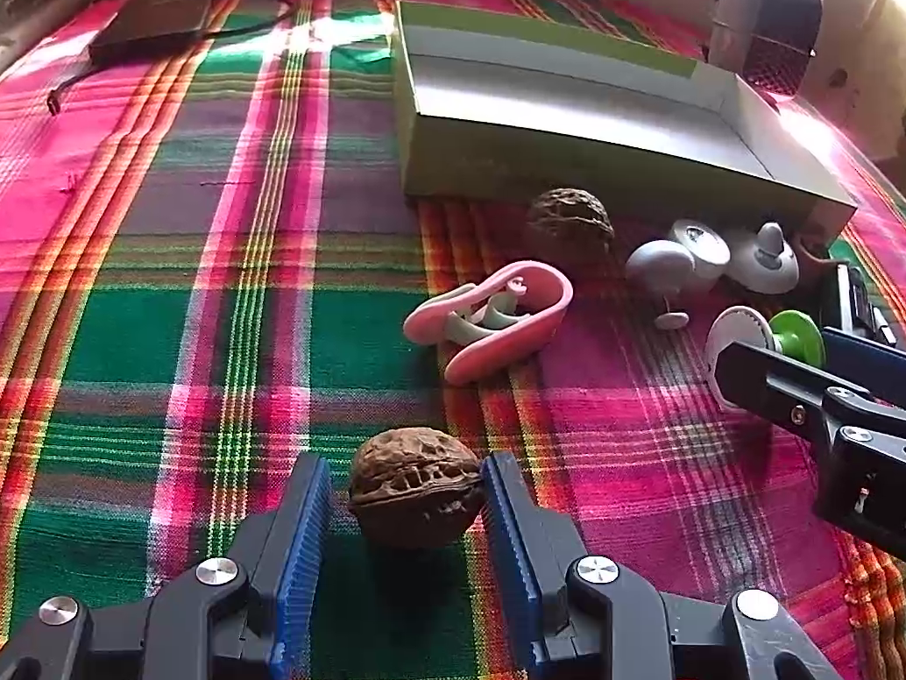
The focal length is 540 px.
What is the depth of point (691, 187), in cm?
19.7
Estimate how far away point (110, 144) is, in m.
0.211
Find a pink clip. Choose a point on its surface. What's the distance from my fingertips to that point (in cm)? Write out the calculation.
Where the fingertips would meet: at (402, 470), depth ≈ 13.1 cm
Pink clip: at (478, 317), depth ≈ 15.3 cm
Ahead = object depth - fingertip depth = 15.3 - 13.1 = 2.2 cm
Right of the fingertips ≈ 2.2 cm
Down from the fingertips ≈ -3.8 cm
Distance = sqrt(ahead^2 + right^2 + down^2) = sqrt(2.2^2 + 2.2^2 + (-3.8)^2) = 4.9 cm
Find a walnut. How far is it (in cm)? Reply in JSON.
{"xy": [414, 484], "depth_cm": 10.9}
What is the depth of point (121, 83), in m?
0.249
